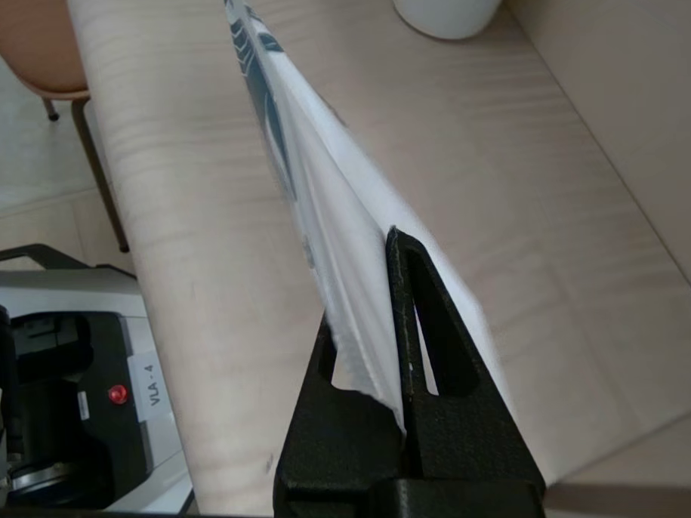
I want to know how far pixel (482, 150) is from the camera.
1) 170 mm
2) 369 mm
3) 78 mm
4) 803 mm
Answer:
2
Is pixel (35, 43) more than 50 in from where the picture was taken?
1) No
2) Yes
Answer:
1
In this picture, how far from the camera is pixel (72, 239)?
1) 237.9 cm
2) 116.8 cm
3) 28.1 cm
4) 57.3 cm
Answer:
2
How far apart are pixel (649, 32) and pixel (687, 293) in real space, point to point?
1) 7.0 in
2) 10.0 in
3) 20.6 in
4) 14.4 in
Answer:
1
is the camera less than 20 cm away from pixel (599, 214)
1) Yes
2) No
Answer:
2
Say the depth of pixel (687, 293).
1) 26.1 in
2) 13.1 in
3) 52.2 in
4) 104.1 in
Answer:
2
